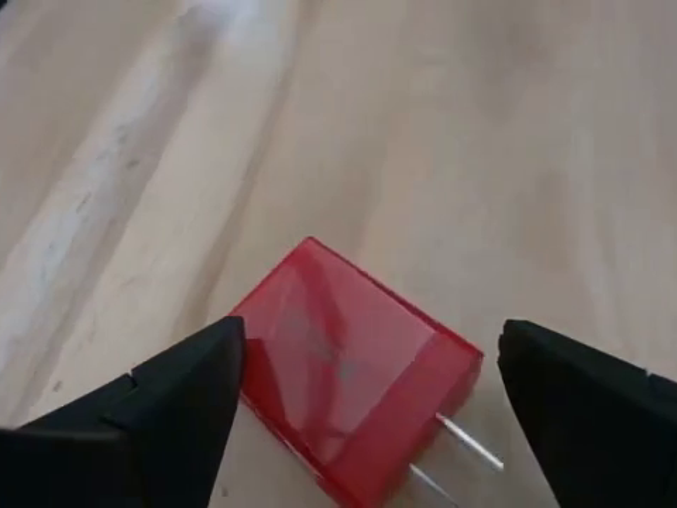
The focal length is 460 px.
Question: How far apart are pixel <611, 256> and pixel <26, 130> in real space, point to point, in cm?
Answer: 20.6 cm

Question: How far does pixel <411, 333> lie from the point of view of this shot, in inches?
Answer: 4.0 in

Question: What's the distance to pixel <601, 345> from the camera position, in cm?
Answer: 11.1 cm

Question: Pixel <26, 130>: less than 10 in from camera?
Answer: Yes

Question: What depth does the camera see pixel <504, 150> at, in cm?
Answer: 14.2 cm

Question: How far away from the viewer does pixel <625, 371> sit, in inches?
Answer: 3.0 in

